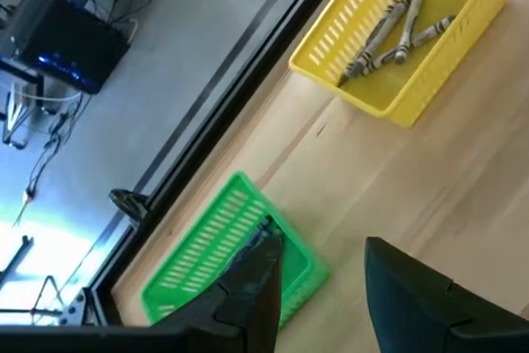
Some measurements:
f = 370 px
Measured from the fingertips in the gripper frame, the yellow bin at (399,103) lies 6.1 cm to the right, 2.8 cm up and 15.5 cm forward.
